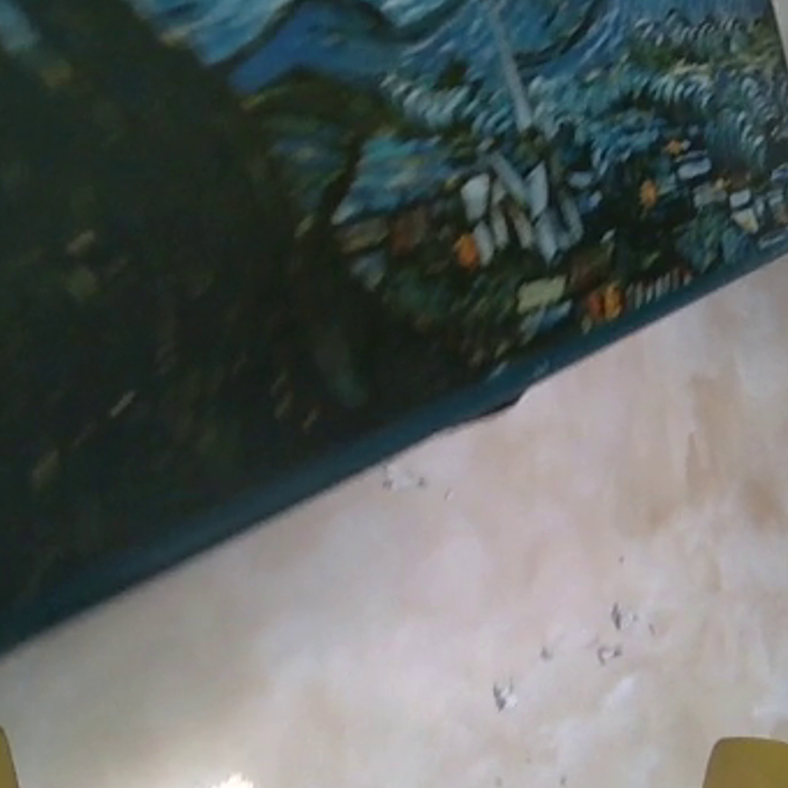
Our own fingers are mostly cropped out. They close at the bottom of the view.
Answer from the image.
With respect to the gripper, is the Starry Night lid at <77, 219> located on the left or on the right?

Left.

